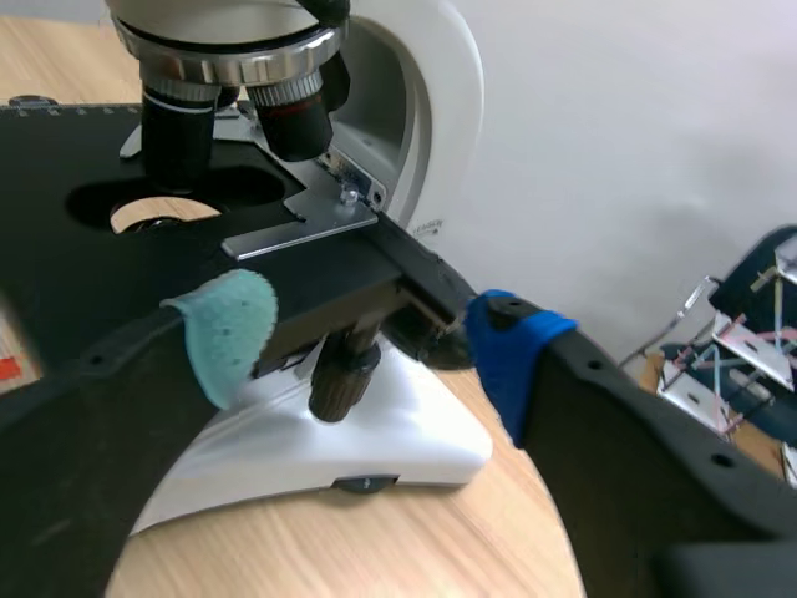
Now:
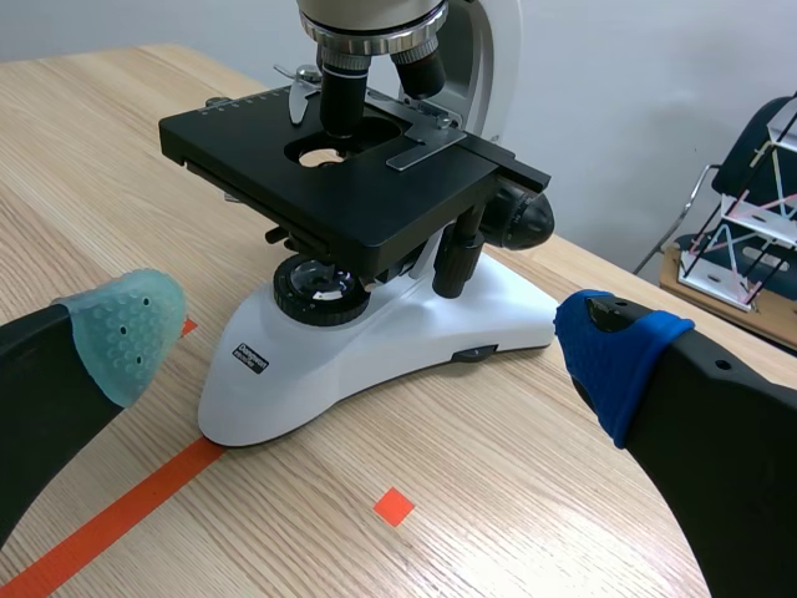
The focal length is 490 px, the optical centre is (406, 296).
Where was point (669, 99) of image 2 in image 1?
[680, 201]
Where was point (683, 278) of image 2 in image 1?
[661, 392]
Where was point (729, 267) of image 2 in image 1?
[712, 389]
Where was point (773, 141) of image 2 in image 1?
[779, 269]
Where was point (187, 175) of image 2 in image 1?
hidden
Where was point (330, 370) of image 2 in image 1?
hidden
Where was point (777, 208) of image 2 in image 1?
[772, 340]
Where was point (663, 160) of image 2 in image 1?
[663, 261]
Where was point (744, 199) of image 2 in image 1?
[739, 323]
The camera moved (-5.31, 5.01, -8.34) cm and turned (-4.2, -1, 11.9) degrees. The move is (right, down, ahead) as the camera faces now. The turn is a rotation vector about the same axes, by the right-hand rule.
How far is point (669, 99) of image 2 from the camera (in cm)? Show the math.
Same point in image 1: (680, 201)
Lens distortion: small
Without the rotation = (680, 201) rotated by (4.2, 1, -11.9) degrees = (667, 105)
Disparity in y = 105 − 99 = 6 px, too small to triangulate
Depth ≈ 122.0 cm
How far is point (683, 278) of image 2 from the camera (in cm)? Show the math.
Same point in image 1: (661, 392)
Lens distortion: small
Without the rotation = (661, 392) rotated by (4.2, 1, -11.9) degrees = (681, 301)
Disparity in y = 301 − 278 = 23 px
Pixels from centre = 301 − 296 = 5 px
Depth = (focal length × move down − pixels from centre × move ahead) / disparity = (490 × 5.01 − 5 × (-8.34)) / 23 = (2454.9 − (-41.7)) / 23 = 2496.6 / 23 = 108.5 cm
